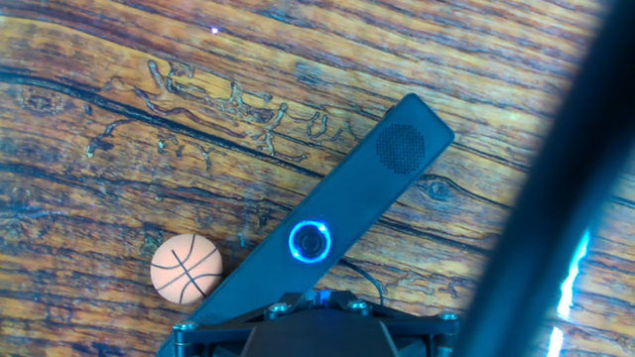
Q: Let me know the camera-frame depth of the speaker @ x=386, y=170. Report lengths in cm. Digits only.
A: 39
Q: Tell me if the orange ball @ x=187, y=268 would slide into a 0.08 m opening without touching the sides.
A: Yes
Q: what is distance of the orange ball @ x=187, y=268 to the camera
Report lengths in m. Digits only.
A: 0.38
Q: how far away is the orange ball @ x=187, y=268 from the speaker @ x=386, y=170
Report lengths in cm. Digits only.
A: 19
